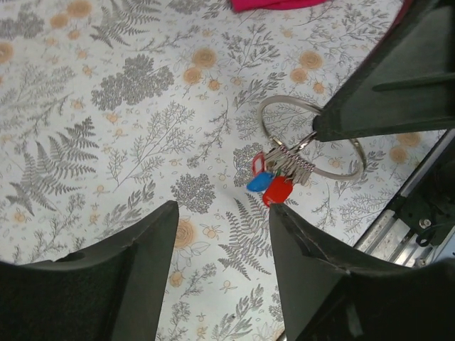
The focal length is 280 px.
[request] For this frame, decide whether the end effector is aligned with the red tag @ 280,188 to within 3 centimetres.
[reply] nope
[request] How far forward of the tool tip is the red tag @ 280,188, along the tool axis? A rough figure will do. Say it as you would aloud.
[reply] six centimetres
